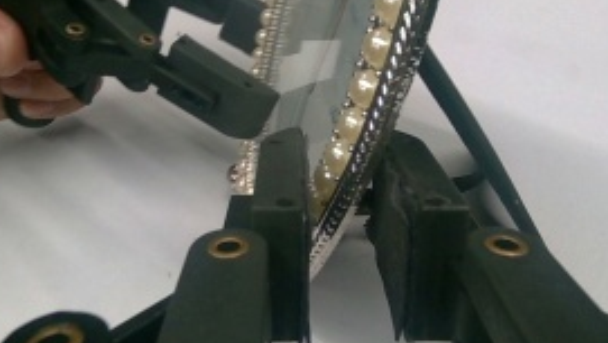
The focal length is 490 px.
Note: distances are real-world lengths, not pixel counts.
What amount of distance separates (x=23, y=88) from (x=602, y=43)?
0.303m

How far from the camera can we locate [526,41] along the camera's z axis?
0.928 feet

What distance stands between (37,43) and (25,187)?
0.108 meters

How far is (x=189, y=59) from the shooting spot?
163mm

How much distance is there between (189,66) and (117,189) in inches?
3.85

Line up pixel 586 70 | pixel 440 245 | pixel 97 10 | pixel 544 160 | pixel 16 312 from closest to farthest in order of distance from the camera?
pixel 440 245, pixel 97 10, pixel 16 312, pixel 544 160, pixel 586 70

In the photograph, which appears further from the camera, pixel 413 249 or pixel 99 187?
pixel 99 187

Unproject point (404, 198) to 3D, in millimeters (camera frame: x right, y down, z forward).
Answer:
(16, 4, 80)

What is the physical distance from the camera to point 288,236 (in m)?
0.076

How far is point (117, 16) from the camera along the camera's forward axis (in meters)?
0.161

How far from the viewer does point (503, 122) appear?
0.240m

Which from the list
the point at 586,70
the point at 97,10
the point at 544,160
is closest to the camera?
the point at 97,10

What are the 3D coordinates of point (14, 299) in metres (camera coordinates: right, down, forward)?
(-0.118, 0.052, 0.200)

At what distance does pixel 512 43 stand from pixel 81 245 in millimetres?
254

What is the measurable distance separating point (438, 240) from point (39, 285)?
0.186m

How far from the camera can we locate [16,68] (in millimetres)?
172

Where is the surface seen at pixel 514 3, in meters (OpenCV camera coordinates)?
(0.137, -0.110, 0.311)

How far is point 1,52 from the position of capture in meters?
0.164

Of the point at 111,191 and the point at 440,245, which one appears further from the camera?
the point at 111,191

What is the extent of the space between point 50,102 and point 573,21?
0.296 metres

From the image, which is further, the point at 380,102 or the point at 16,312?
the point at 16,312

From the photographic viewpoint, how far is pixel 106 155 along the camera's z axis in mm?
251

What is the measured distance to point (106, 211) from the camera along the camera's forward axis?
0.741 ft
